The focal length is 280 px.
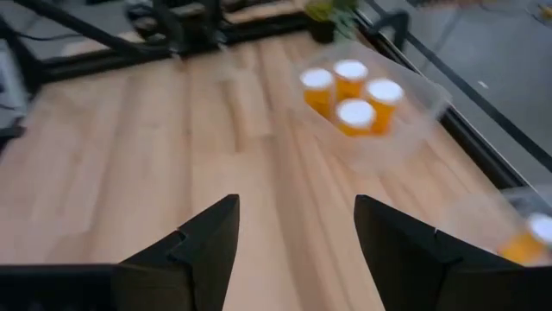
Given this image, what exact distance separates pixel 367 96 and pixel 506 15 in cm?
250.3

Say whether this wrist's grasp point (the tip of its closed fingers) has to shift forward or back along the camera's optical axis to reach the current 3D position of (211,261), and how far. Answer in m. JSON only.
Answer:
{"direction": "back", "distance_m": 0.037}

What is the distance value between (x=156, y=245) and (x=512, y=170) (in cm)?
40.7

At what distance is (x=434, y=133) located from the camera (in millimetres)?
404

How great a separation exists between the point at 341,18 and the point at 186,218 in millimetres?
465

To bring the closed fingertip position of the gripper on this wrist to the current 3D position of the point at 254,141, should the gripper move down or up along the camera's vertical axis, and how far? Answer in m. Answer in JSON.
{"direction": "up", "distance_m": 0.042}

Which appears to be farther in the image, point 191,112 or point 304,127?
point 191,112

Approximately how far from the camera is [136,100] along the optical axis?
549mm

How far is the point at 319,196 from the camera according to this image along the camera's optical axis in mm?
358

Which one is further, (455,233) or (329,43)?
(329,43)

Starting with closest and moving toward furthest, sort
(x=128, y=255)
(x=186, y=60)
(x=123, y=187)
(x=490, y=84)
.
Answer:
(x=128, y=255) < (x=123, y=187) < (x=186, y=60) < (x=490, y=84)

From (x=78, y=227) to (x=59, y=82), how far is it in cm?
43.7

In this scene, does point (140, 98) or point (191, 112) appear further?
point (140, 98)

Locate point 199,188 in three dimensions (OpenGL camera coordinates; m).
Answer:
(-0.101, -0.044, -0.385)

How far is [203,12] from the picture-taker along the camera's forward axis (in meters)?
0.432

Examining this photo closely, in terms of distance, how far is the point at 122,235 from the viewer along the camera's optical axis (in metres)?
0.349

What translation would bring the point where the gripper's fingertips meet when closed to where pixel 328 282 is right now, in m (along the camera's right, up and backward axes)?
(0.046, -0.112, -0.180)

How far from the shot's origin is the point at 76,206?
0.388 m

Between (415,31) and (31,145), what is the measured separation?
7.706ft

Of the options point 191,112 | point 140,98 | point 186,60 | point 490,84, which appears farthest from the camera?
point 490,84

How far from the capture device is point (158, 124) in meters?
0.492

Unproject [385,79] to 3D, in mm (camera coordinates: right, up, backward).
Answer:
(166, 113, -413)

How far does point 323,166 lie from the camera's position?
0.389m

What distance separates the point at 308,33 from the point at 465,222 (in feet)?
1.652

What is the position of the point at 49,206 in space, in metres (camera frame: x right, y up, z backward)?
(-0.316, -0.071, -0.392)

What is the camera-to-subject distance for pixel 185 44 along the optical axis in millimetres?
619

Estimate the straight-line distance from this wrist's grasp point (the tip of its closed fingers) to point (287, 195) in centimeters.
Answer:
25.5
